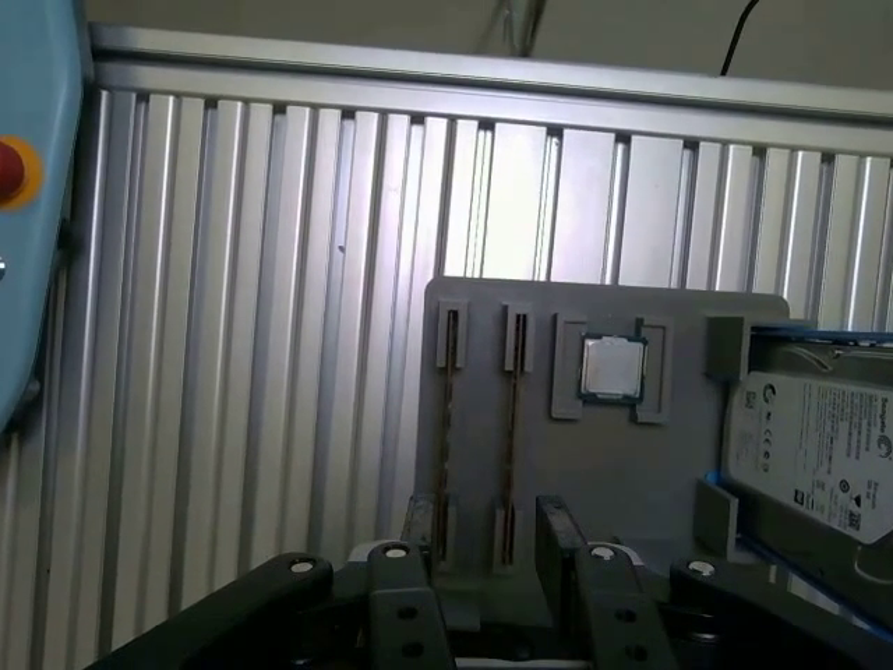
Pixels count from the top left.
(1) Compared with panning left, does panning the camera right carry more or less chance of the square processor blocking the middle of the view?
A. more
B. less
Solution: A
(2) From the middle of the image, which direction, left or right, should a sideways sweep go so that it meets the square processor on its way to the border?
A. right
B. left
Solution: A
